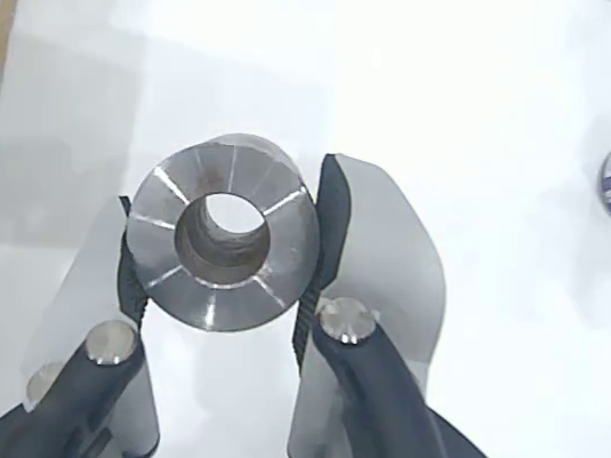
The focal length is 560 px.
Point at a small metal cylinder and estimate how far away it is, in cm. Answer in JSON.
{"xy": [218, 279], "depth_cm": 10.4}
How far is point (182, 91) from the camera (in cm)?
27.8
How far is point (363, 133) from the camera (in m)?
0.259
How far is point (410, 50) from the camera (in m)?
0.261
